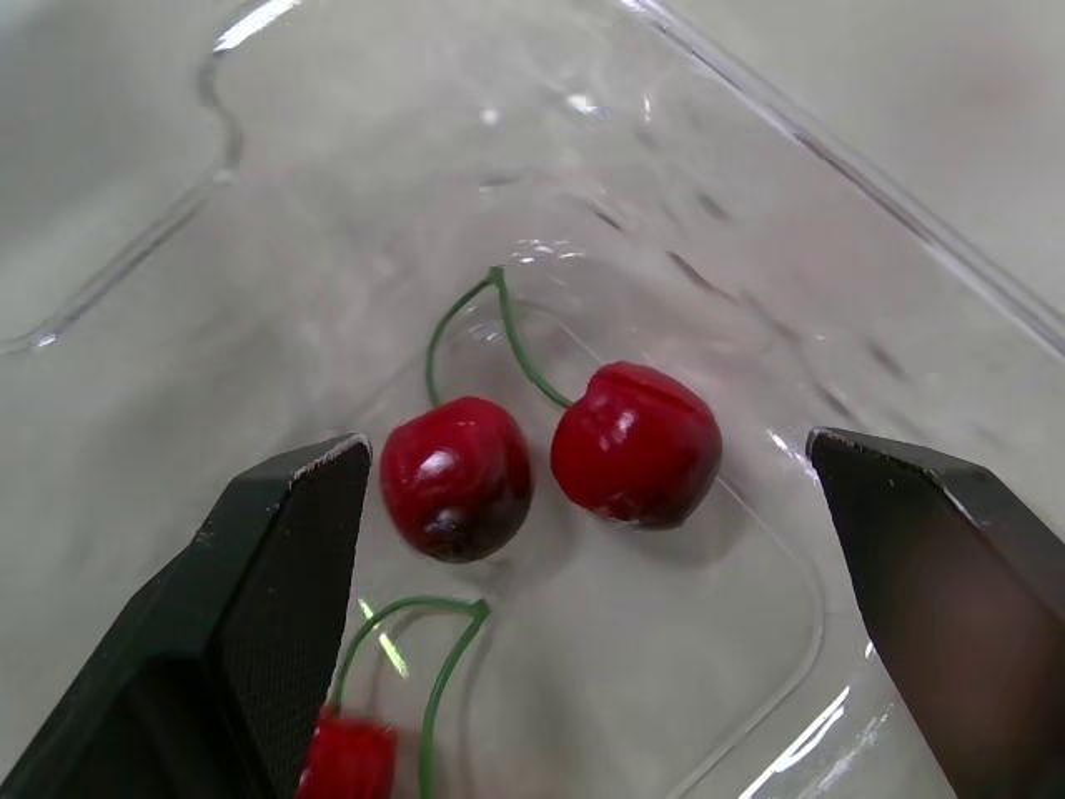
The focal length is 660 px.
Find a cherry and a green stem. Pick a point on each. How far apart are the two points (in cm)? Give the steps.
Cherry: at (638, 445), depth ≈ 11.3 cm
Green stem: at (496, 278), depth ≈ 14.8 cm
Gap in the image plane ≈ 4.4 cm
Depth gap = 14.8 - 11.3 = 3.5 cm
Distance = sqrt(gap in the image plane^2 + depth gap^2) = sqrt(4.4^2 + 3.5^2) = 5.6 cm
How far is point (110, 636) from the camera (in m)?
0.057
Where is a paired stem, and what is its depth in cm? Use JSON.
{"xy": [478, 608], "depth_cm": 13.3}
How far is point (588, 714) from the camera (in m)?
0.127
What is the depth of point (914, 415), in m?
0.123
